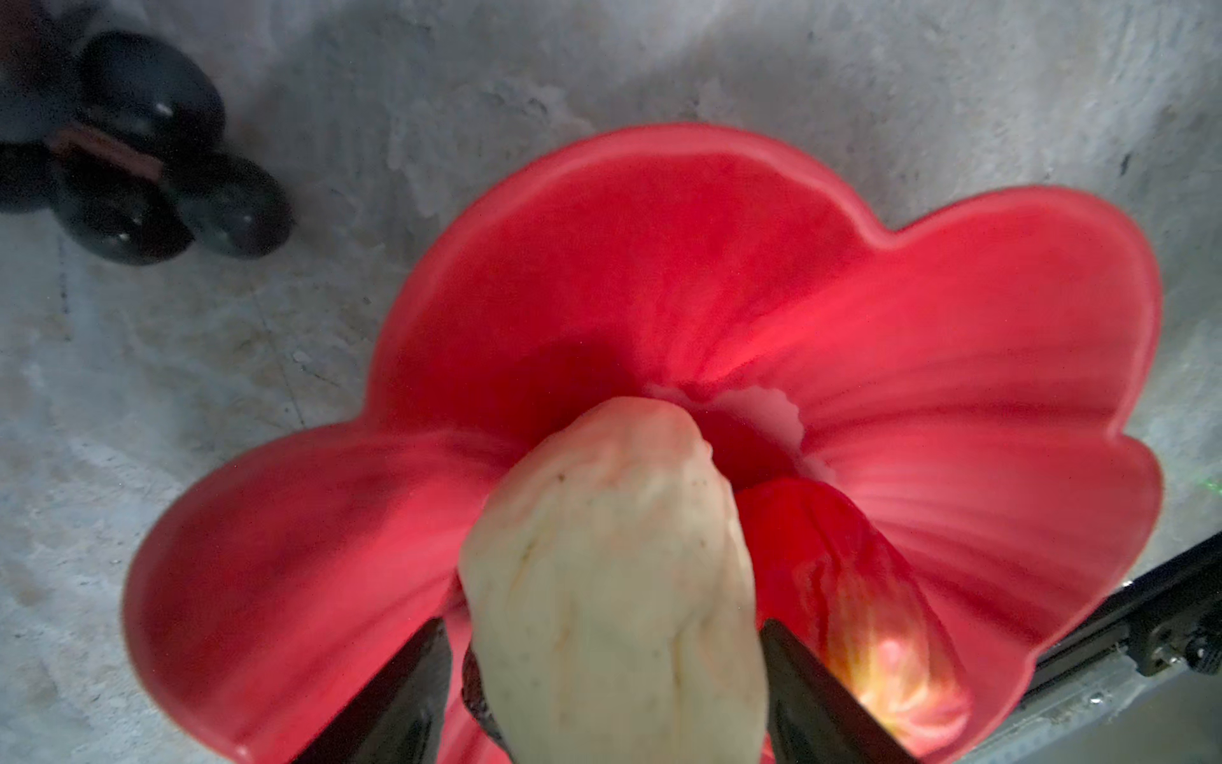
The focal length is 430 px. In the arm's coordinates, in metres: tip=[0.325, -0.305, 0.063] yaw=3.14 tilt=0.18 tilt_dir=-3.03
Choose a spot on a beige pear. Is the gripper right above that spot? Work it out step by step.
Beige pear: pixel (614, 563)
Going straight down, the gripper lands at: (575, 480)
Gap right in the image ≈ 0.001 m
Gap up in the image ≈ 0.028 m (measured in the arm's xy plane; from this camera angle, the point appears below the landing spot)
Image right, in the arm's axes = (cos(yaw), sin(yaw)) = (cos(3.14), sin(3.14)) = (-1.000, 0.002)
Image up, in the arm's axes = (-sin(yaw), cos(yaw)) = (-0.002, -1.000)
Move = gap right · image right + gap up · image up = 0.001 · (-1.000, 0.002) + 0.028 · (-0.002, -1.000) = (-0.001, -0.028) m
Goal = tip + move = (0.325, -0.305) + (-0.001, -0.028) = (0.324, -0.333) m
Length of the move = √((-0.001)² + (-0.028)²) = 0.028 m
Lined up (within 0.02 m)? 0.028 ≥ 0.02, so no
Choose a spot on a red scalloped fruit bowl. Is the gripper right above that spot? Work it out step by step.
Red scalloped fruit bowl: pixel (660, 265)
Going straight down, the gripper lands at: (575, 480)
Gap right in the image ≈ 0.016 m
Gap up in the image ≈ 0.071 m
Image right, in the arm's axes = (cos(yaw), sin(yaw)) = (cos(3.14), sin(3.14)) = (-1.000, 0.002)
Image up, in the arm's axes = (-sin(yaw), cos(yaw)) = (-0.002, -1.000)
Move = gap right · image right + gap up · image up = 0.016 · (-1.000, 0.002) + 0.071 · (-0.002, -1.000) = (-0.016, -0.071) m
Goal = tip + move = (0.325, -0.305) + (-0.016, -0.071) = (0.309, -0.376) m
Length of the move = √((-0.016)² + (-0.071)²) = 0.073 m
Lined up (within 0.02 m)? 0.073 ≥ 0.02, so no
